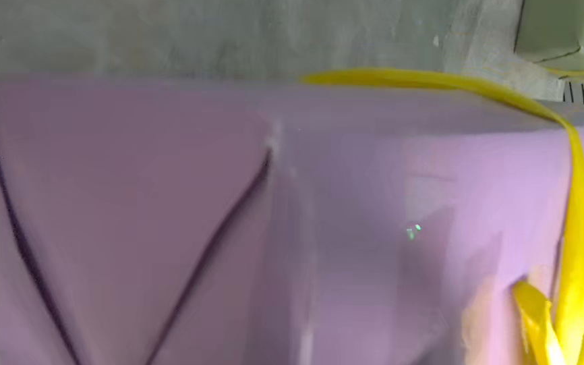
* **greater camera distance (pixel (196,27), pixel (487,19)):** pixel (487,19)
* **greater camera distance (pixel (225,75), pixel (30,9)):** pixel (225,75)
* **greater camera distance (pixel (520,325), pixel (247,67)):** pixel (247,67)
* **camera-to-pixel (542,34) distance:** 392 mm
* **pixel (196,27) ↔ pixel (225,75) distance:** 23 mm
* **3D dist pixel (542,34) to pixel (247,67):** 313 mm
